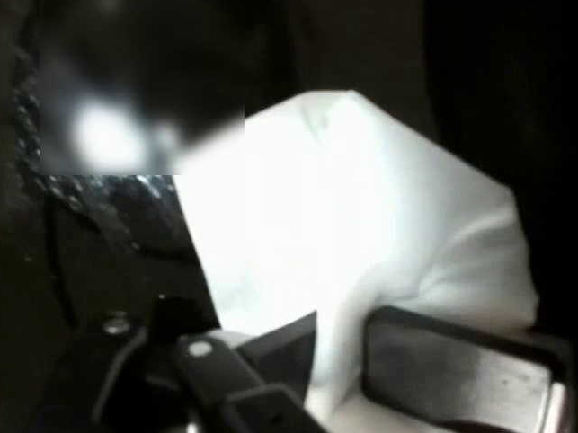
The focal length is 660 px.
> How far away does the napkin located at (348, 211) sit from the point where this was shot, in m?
Depth: 0.146 m.
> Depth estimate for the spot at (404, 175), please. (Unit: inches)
Roughly 5.7 in.
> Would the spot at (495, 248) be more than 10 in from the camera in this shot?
nope
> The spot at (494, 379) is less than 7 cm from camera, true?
nope
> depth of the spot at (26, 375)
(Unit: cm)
Close to 16.0 cm.
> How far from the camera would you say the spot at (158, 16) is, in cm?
Looks like 16.3 cm.
